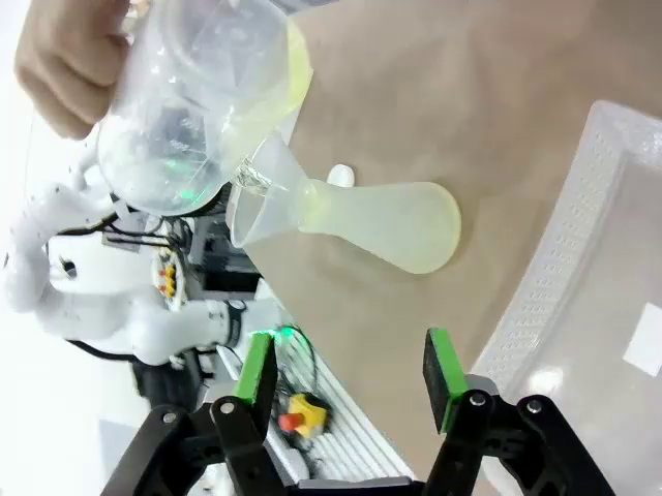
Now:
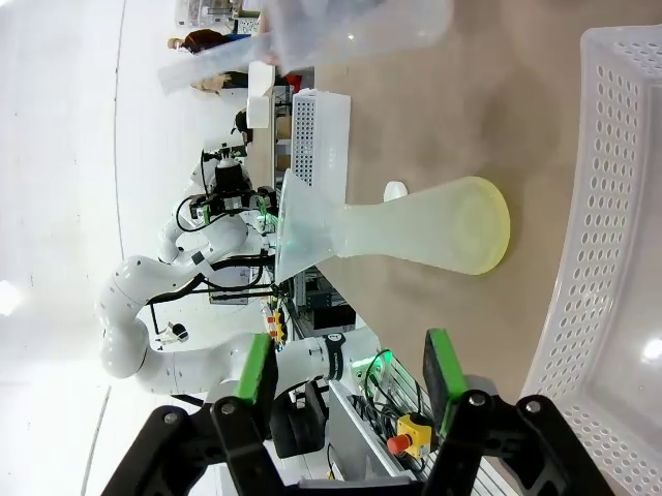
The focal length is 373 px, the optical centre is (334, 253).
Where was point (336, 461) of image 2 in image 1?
hidden
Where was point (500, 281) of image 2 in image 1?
[436, 284]
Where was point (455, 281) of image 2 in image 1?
[389, 275]
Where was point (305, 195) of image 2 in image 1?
[286, 164]
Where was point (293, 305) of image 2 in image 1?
[186, 262]
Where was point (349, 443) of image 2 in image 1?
hidden
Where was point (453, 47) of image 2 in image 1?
[444, 58]
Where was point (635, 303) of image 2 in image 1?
[566, 329]
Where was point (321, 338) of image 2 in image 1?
[222, 303]
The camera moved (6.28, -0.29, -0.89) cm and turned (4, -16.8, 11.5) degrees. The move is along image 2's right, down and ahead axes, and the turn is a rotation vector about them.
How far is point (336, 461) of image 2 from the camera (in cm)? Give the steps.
Same point in image 1: hidden, so can't triangulate
Depth ≈ 123.9 cm
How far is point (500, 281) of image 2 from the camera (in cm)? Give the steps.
Same point in image 1: (436, 284)
Lens distortion: too large to triangulate
Depth ≈ 36.7 cm
